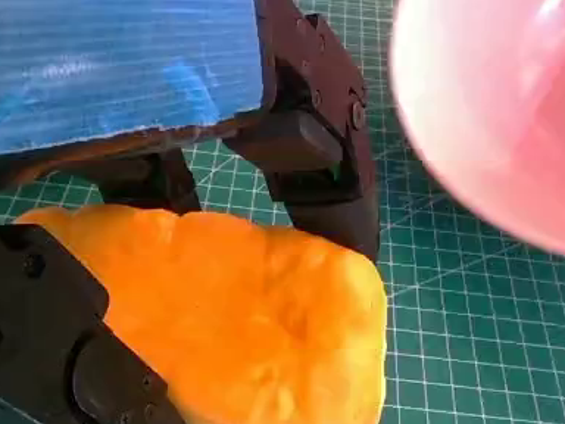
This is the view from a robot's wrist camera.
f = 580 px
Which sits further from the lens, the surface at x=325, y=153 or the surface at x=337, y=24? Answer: surface at x=337, y=24
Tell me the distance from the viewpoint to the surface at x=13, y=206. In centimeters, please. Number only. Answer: 22.7
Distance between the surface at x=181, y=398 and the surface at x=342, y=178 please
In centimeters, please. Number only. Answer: 5.6
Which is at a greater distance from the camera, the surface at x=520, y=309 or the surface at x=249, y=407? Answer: surface at x=520, y=309
